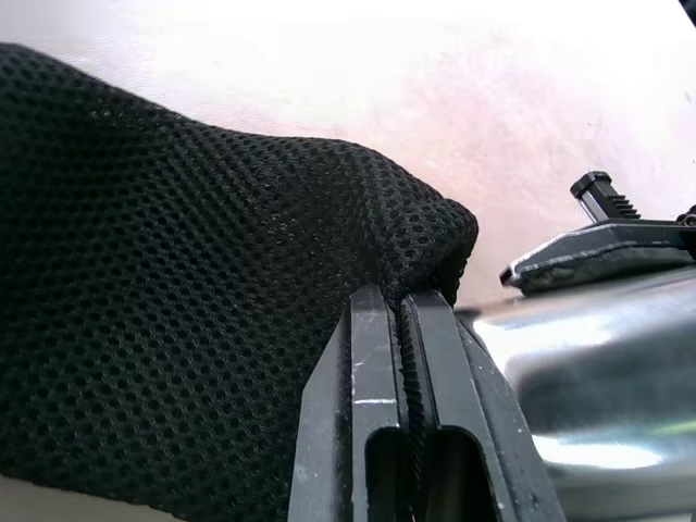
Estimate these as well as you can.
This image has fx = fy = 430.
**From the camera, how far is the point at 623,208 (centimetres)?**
Its depth is about 15.9 centimetres.

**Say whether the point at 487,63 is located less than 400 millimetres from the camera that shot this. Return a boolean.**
true

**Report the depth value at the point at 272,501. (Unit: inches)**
Maybe 3.1 inches.

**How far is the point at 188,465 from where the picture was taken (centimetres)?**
Its depth is about 7.6 centimetres.

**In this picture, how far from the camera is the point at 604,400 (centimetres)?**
7.6 centimetres, roughly.

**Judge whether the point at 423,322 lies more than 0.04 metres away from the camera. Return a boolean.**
true

